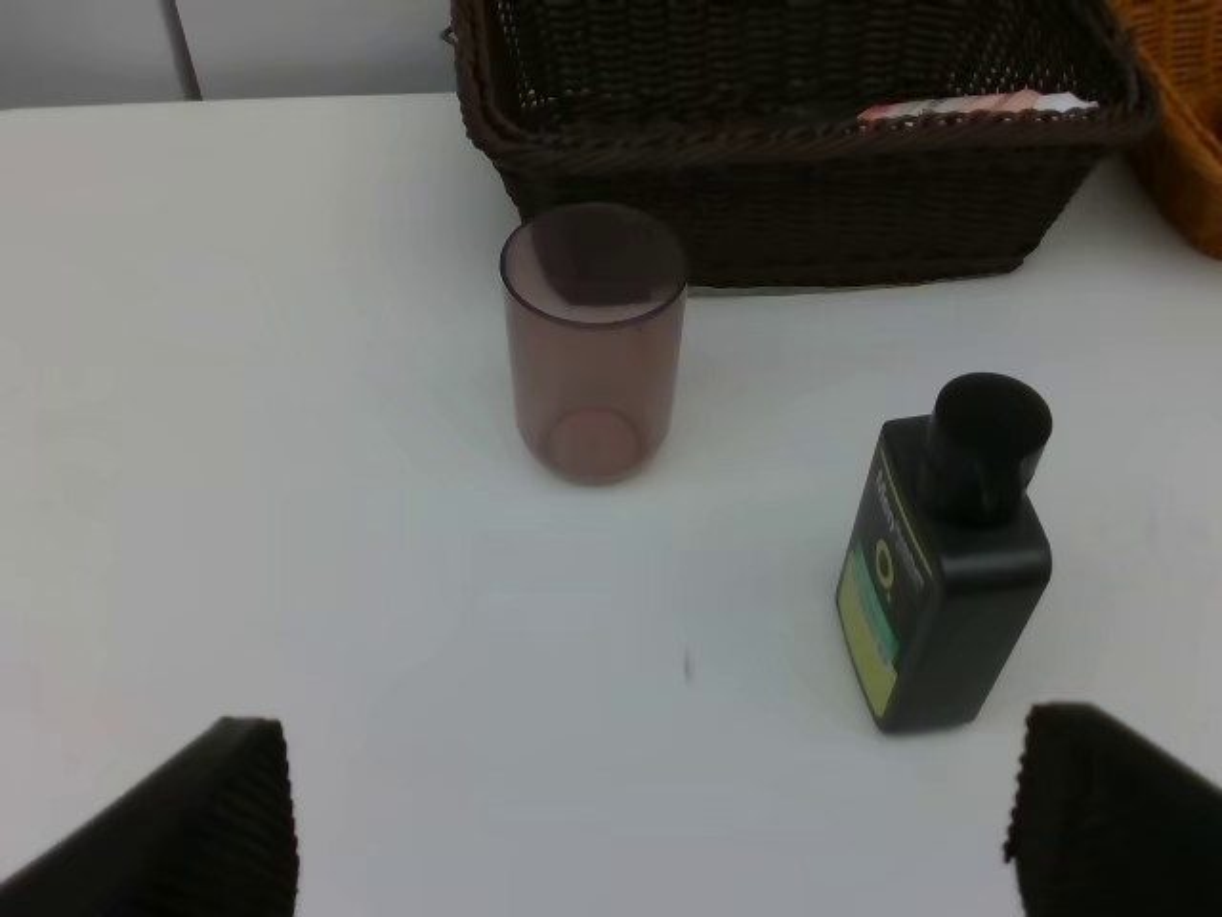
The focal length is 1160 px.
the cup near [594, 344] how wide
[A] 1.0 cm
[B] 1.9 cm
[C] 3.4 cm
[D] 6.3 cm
D
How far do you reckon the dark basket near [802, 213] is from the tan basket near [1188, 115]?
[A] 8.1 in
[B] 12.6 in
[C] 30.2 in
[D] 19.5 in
A
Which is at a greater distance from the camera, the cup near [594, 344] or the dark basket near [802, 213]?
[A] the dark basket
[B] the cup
A
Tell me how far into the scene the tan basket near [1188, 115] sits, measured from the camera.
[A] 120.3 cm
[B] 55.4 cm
B
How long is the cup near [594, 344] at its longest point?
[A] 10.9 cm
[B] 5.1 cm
A
